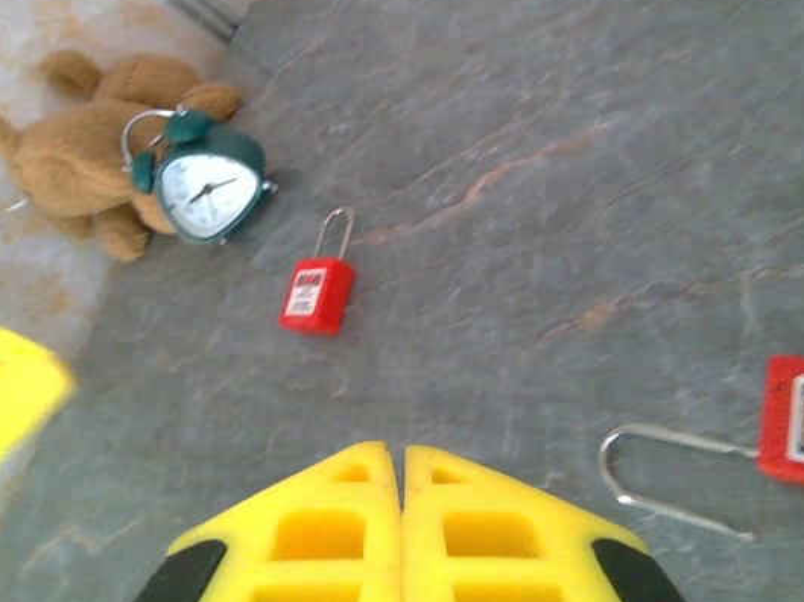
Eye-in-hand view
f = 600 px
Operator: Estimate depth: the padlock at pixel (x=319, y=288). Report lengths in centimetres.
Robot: 37.0 cm
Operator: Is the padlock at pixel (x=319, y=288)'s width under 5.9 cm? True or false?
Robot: true
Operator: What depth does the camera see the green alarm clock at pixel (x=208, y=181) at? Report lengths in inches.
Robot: 18.6 in
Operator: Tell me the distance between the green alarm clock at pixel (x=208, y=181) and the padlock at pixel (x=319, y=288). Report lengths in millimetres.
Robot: 165 mm
